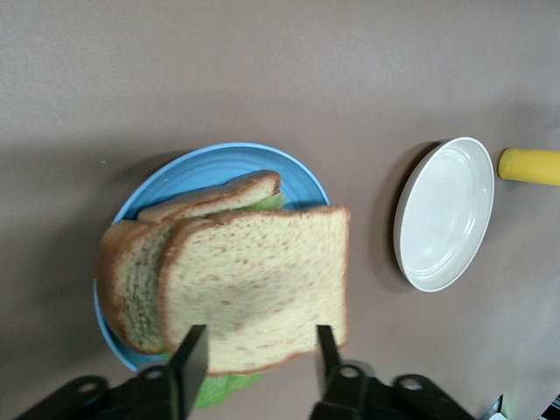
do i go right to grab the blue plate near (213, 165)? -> No
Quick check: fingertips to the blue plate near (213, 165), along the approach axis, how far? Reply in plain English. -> The approach-axis offset between the TCP and the blue plate near (213, 165) is 0.092 meters.
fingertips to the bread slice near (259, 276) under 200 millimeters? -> Yes
